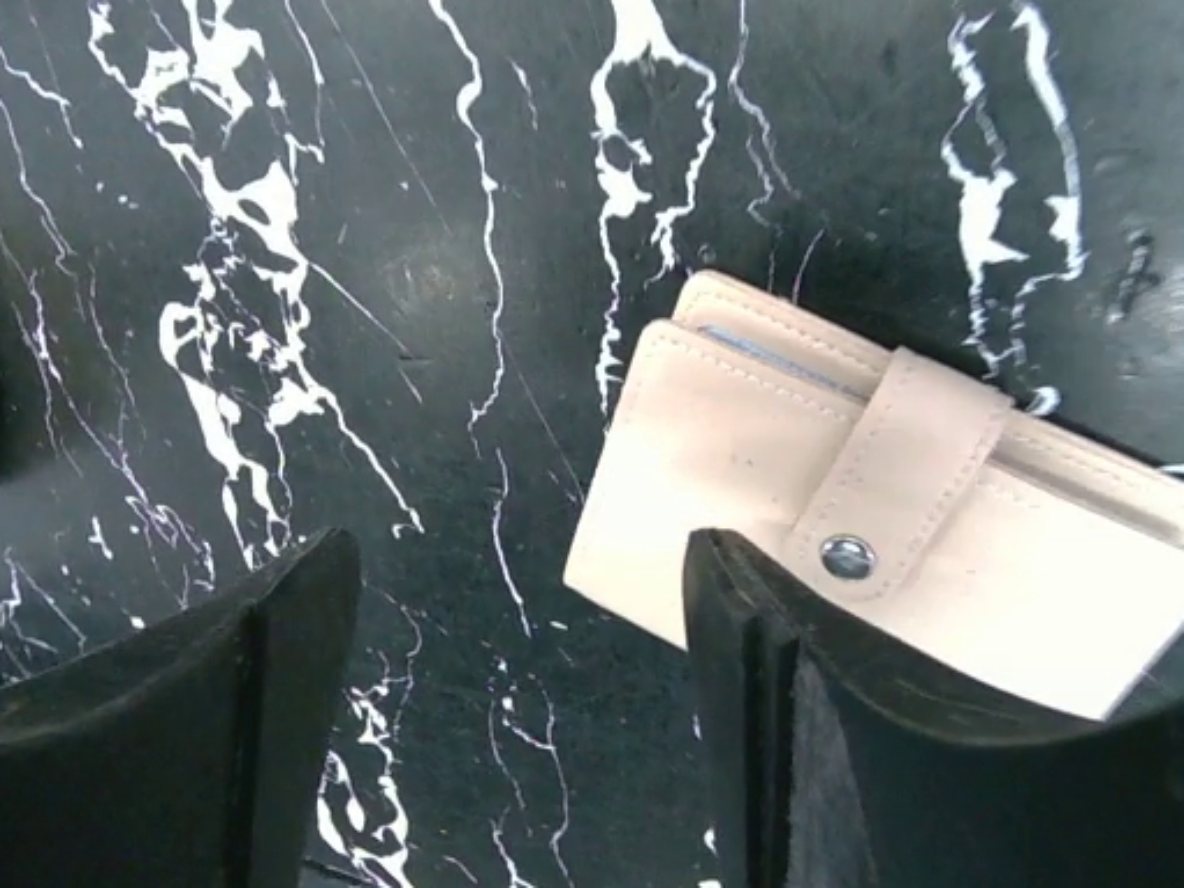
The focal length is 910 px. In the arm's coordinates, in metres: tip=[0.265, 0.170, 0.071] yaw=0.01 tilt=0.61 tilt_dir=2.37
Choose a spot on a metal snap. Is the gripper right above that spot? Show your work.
Metal snap: at (849, 557)
Where the gripper would land: (617, 440)
Error right in the picture: about 0.048 m
Error up in the picture: about -0.012 m
Picture right, in the arm's axes = (cos(yaw), sin(yaw)) = (cos(0.01), sin(0.01)) = (1.000, 0.010)
Picture up, in the arm's axes = (-sin(yaw), cos(yaw)) = (-0.010, 1.000)
Move = error right * picture right + error up * picture up = 0.048 * (1.000, 0.010) + (-0.012) * (-0.010, 1.000) = (0.048, -0.012) m
New position = tip + move = (0.265, 0.170) + (0.048, -0.012) = (0.313, 0.158) m
Distance to move = sqrt(0.048^2 + (-0.012)^2) = 0.049 m
Lined up (within 0.02 m)? 0.049 >= 0.02, so no
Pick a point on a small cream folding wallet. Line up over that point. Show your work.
Small cream folding wallet: at (1022, 552)
Where the gripper would land: (617, 440)
Error right in the picture: about 0.076 m
Error up in the picture: about -0.007 m
Picture right, in the arm's axes = (cos(yaw), sin(yaw)) = (cos(0.01), sin(0.01)) = (1.000, 0.010)
Picture up, in the arm's axes = (-sin(yaw), cos(yaw)) = (-0.010, 1.000)
Move = error right * picture right + error up * picture up = 0.076 * (1.000, 0.010) + (-0.007) * (-0.010, 1.000) = (0.076, -0.006) m
New position = tip + move = (0.265, 0.170) + (0.076, -0.006) = (0.341, 0.164) m
Distance to move = sqrt(0.076^2 + (-0.006)^2) = 0.076 m
Lined up before the move (within 0.02 m)? 0.076 >= 0.02, so no
